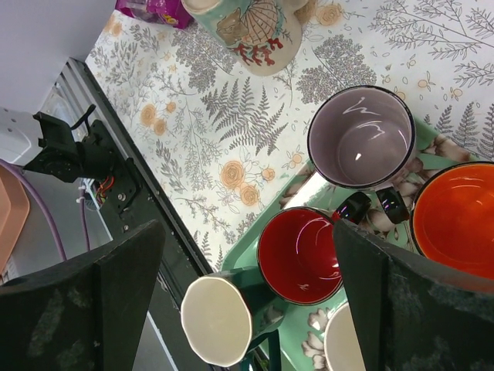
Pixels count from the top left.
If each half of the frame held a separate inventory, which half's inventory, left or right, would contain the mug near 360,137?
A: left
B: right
B
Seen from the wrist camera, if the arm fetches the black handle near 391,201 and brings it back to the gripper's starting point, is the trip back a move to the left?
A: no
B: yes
B
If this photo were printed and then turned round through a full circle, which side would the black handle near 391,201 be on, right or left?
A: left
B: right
B
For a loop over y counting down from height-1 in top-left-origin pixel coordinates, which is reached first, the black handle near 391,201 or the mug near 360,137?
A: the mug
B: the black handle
B
